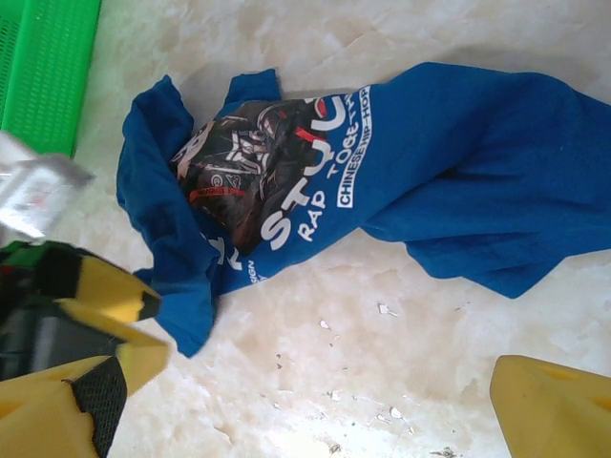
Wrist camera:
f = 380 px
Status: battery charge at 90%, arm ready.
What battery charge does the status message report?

The battery charge is reported as 90%.

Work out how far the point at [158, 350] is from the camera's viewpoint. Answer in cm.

19.9cm.

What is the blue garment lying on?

It is lying on a pale, marbled surface.

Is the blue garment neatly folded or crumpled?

The blue garment is crumpled and bunched up.

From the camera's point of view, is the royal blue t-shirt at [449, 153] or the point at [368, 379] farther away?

The point at [368, 379].

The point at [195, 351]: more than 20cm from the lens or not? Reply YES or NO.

YES.

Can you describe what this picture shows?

A crumpled blue garment with a dark printed picture and white lettering lies on a pale, marbled surface, with yellow and black gripper parts at the edges and a bright green plastic item in the top left corner.

